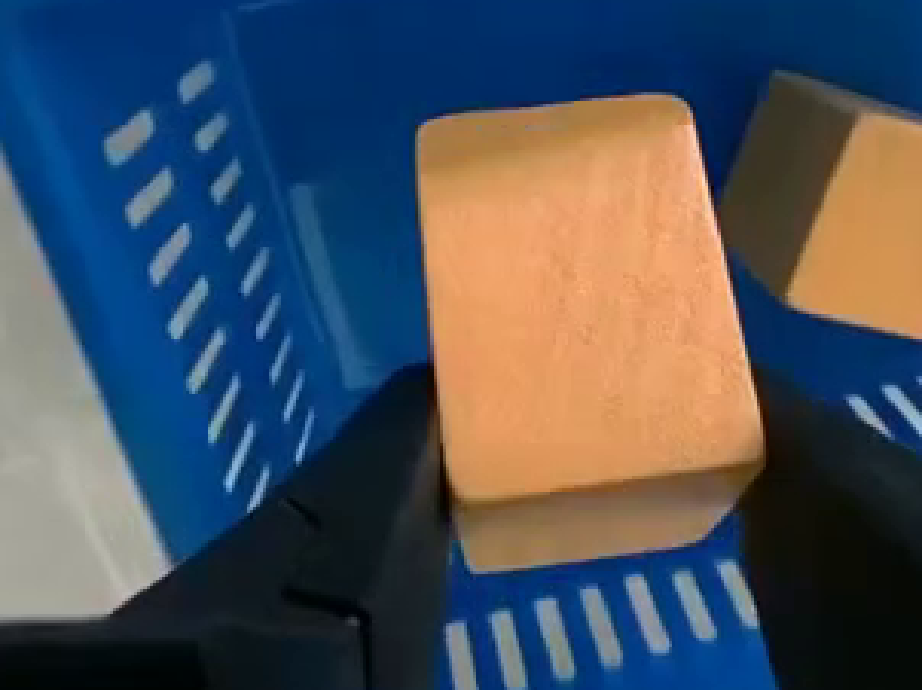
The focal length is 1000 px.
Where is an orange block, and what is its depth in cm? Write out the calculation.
Position in the image: (596, 392)
Edges: (435, 348), (734, 309)
Size in the image = sqrt((734 - 435)^2 + (348 - 309)^2) = 302 px
Real size ≈ 2.8 cm
Depth = focal length * real size / size in the image = 1000 * 2.8 / 302 = 9.3 cm
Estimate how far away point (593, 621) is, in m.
0.146
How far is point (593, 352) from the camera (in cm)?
9.0
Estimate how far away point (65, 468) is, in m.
0.169
